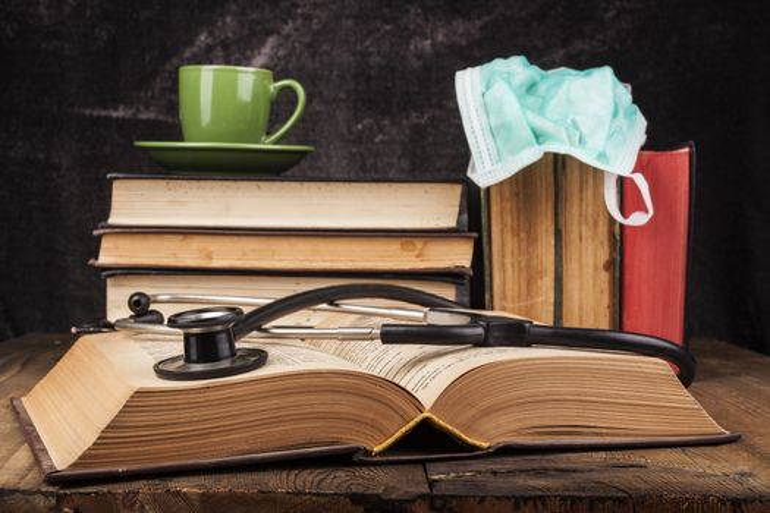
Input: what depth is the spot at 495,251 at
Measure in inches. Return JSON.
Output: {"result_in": 47.2}
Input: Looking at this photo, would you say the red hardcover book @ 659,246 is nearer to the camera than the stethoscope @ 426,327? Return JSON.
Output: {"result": false}
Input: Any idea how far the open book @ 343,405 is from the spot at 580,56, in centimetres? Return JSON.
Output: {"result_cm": 77.9}
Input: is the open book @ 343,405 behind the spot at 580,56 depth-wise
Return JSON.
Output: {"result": false}
